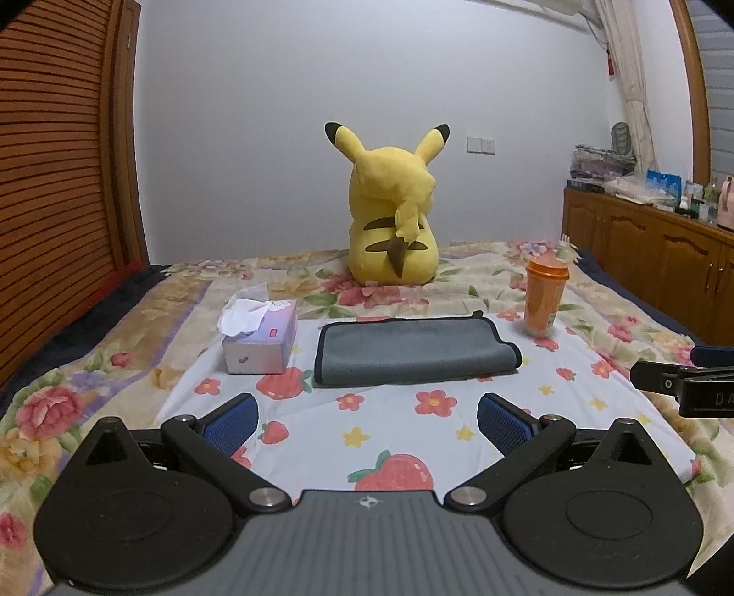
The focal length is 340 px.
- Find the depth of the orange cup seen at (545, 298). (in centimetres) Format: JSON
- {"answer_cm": 53.6}
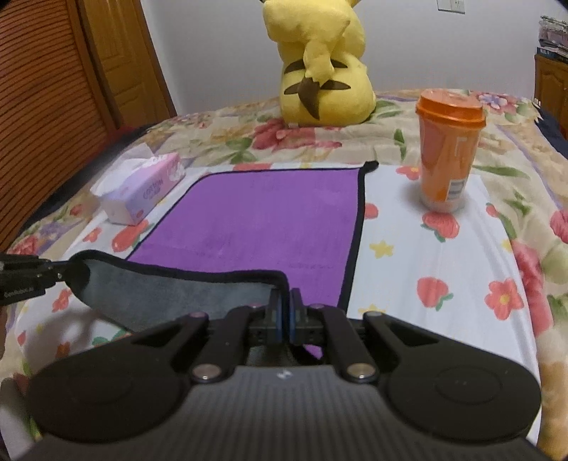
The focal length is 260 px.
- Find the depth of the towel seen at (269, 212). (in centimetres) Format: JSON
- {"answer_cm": 33.4}
